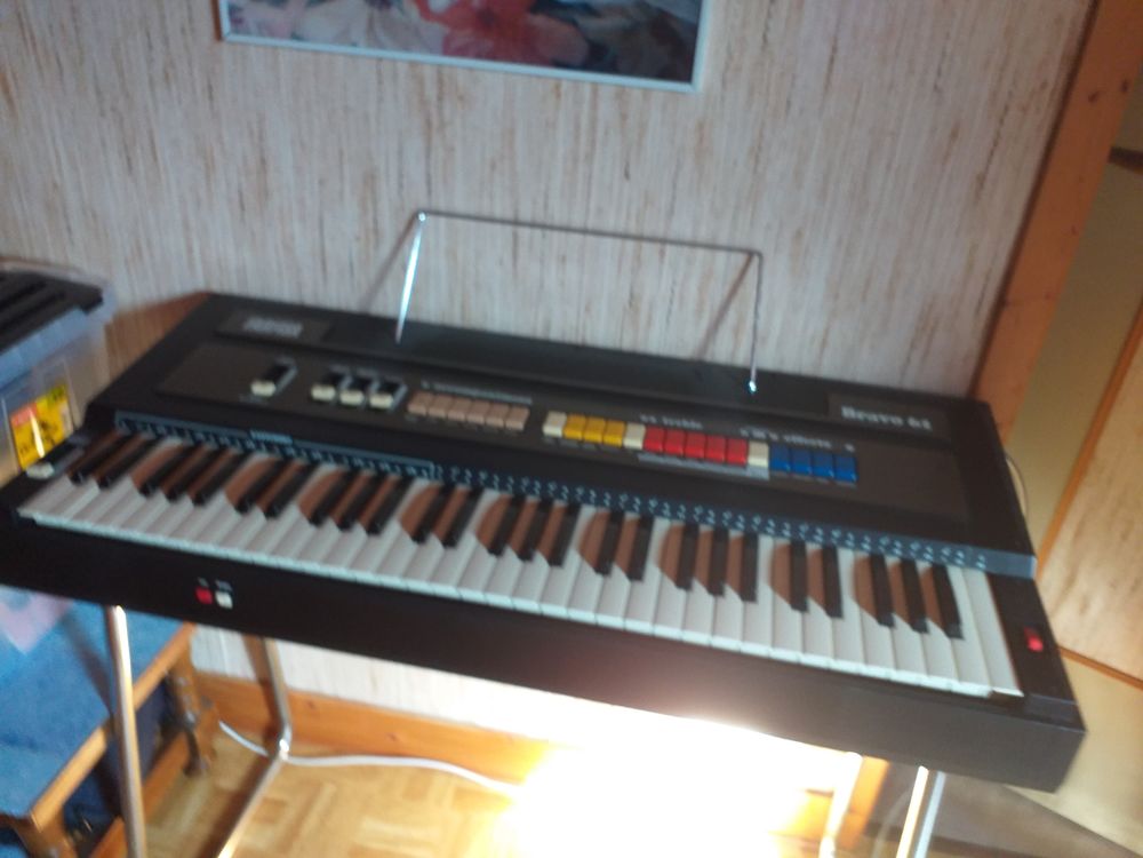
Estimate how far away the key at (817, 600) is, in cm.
75.9
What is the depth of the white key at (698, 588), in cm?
77.1
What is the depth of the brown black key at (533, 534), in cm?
80.2
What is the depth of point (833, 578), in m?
0.767
